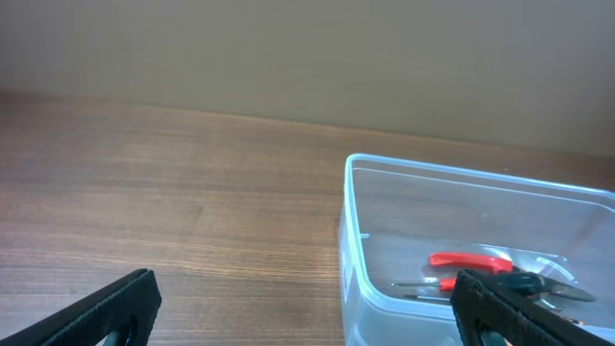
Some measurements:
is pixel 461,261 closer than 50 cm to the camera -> Yes.
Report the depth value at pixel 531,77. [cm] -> About 59.7 cm.
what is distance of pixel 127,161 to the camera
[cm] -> About 43.1 cm.
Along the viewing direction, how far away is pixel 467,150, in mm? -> About 622 mm.
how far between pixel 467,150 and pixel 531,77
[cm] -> About 18.2 cm.
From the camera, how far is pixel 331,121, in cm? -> About 63.0 cm.
